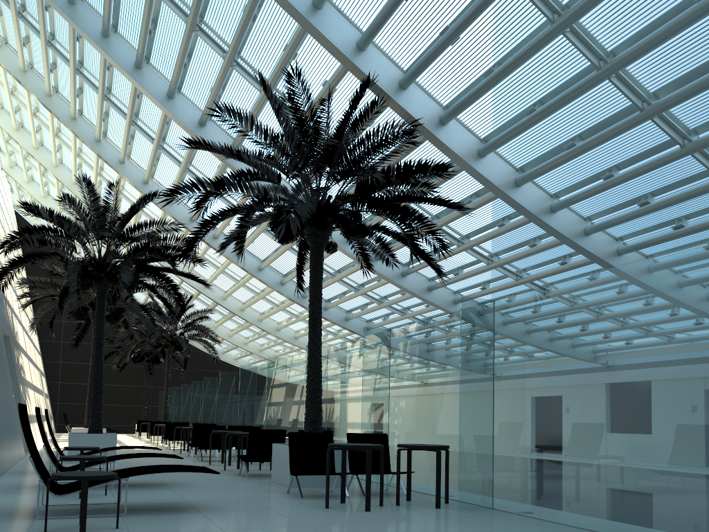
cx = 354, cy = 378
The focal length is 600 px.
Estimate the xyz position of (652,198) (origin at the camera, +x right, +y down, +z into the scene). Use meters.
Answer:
(5.47, -3.30, 11.08)

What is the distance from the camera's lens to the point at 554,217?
12.0 m

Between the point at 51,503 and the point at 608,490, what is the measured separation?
6.19 metres

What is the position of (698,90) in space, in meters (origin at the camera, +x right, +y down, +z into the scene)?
(4.71, -3.93, 8.25)

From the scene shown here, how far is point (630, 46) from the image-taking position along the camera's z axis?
852cm

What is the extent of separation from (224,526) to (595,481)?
3.73 meters

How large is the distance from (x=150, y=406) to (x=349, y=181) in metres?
31.5

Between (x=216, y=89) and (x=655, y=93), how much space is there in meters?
9.18

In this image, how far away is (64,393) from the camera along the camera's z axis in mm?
36064

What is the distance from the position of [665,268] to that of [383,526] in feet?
11.8

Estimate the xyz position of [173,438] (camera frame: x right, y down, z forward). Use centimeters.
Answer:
(-615, 205, 2050)

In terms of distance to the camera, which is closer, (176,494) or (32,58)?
(176,494)

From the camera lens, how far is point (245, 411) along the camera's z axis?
1784cm

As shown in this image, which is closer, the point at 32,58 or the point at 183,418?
the point at 32,58

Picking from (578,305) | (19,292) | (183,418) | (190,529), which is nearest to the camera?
(190,529)

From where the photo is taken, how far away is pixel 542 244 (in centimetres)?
1346

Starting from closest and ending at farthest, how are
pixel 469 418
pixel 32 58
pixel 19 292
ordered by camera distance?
pixel 469 418 < pixel 32 58 < pixel 19 292

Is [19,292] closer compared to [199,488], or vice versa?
[199,488]

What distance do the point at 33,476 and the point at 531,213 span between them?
1028 centimetres

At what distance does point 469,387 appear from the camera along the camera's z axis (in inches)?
296

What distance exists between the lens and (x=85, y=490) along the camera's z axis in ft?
17.3

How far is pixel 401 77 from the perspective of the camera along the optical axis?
10.7 m

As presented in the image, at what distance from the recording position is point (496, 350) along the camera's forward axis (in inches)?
302
